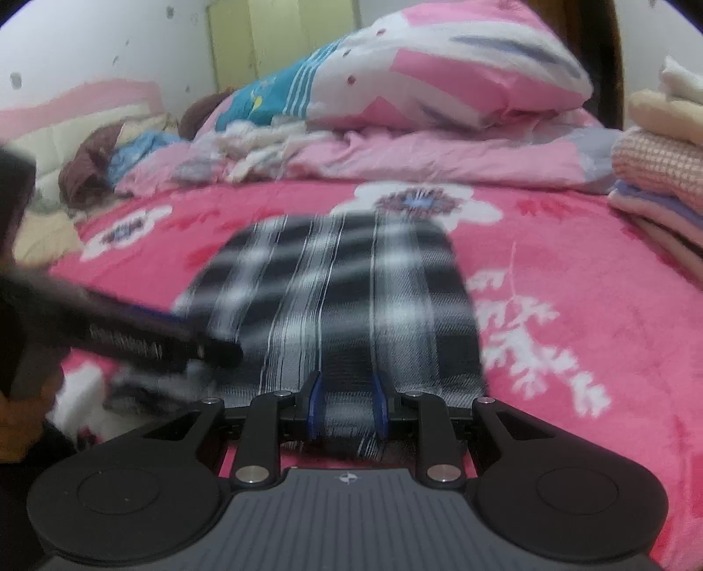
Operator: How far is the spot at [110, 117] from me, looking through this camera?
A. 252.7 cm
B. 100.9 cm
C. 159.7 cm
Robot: B
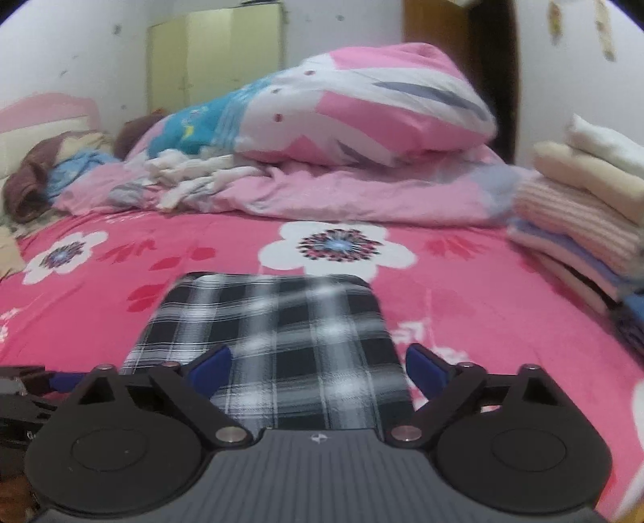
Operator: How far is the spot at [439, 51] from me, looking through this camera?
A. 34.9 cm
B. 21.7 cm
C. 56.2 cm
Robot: C
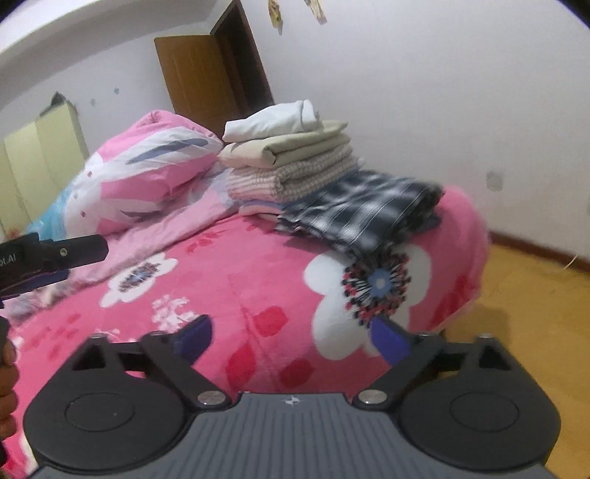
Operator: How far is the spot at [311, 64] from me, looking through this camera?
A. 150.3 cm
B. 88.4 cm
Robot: A
